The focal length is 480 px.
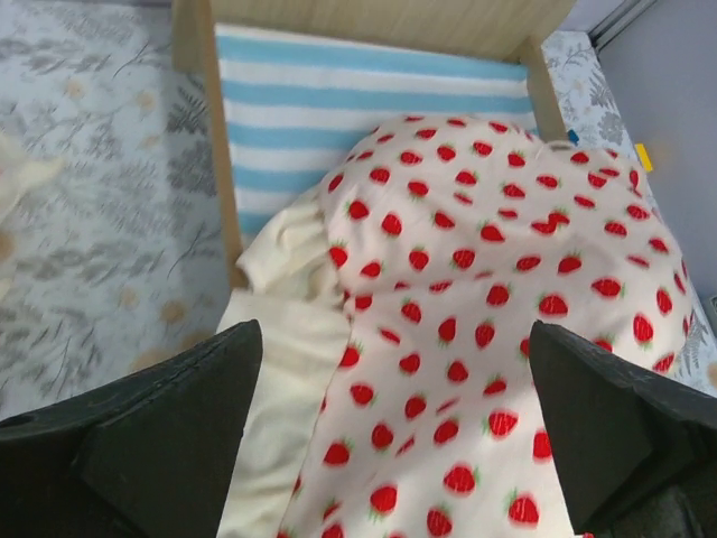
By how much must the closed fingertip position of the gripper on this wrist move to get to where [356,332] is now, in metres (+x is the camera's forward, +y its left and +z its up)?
(0.187, 0.012, -0.023)

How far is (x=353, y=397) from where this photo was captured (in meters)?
0.321

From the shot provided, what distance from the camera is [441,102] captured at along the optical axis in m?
0.486

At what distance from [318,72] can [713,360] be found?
67.6cm

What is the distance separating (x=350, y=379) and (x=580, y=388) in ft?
0.768

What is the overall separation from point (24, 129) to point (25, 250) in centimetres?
11.0

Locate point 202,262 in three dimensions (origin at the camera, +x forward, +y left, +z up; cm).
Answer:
(45.8, 14.2, 0.6)

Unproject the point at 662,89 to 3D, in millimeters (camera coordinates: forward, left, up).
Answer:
(730, -489, 290)

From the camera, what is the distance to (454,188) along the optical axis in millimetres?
357

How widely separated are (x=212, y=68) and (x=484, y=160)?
223 mm

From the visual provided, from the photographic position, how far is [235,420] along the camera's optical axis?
0.131m

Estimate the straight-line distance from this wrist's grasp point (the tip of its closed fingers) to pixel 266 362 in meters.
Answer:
0.178

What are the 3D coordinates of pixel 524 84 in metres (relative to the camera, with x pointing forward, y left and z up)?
(0.530, -0.189, 0.209)

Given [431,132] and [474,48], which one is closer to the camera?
[431,132]

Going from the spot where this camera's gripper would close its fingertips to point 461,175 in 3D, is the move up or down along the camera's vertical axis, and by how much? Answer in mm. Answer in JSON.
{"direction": "up", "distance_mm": 92}

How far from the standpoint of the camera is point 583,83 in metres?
0.728

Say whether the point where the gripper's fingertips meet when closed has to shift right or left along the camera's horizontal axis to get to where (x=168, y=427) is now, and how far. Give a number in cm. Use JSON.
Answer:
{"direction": "left", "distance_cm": 4.8}

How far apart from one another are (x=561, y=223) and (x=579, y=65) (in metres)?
0.537

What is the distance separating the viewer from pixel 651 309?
275 mm

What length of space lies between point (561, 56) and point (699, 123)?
0.235 meters

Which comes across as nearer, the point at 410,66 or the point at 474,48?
the point at 410,66

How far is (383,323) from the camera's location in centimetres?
34.0

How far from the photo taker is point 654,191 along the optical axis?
776 millimetres

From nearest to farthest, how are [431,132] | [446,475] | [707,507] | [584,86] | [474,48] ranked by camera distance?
1. [707,507]
2. [446,475]
3. [431,132]
4. [474,48]
5. [584,86]

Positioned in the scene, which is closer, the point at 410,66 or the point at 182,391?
the point at 182,391

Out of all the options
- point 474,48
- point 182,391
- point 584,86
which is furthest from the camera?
point 584,86

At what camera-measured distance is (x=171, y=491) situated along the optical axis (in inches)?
3.79
